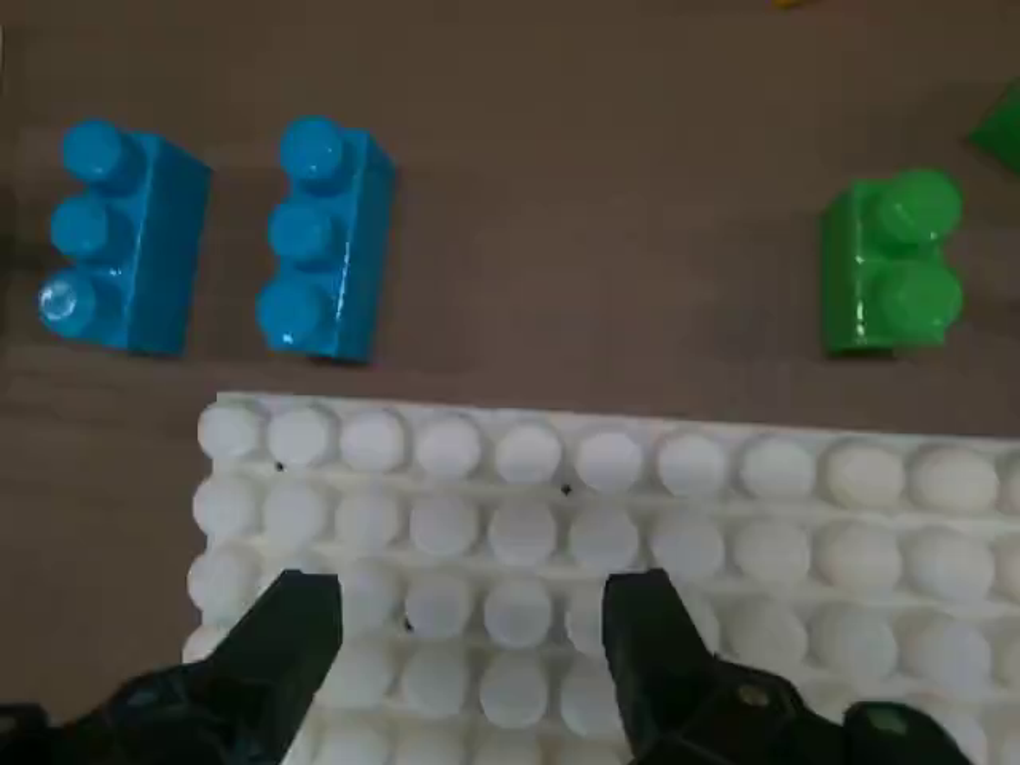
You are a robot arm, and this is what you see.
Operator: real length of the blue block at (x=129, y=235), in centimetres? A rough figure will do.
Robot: approximately 9 cm
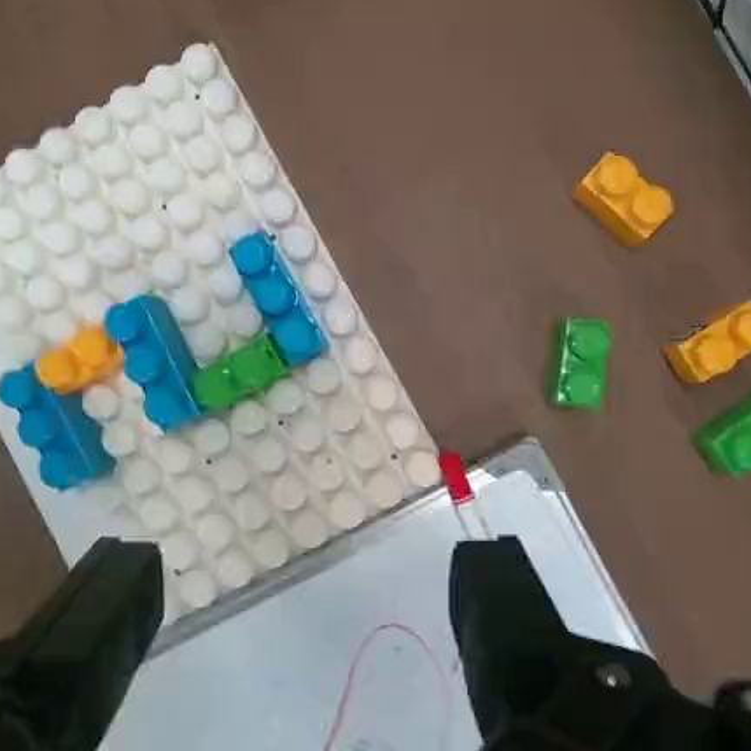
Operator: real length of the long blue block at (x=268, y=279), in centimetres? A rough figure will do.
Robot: approximately 10 cm
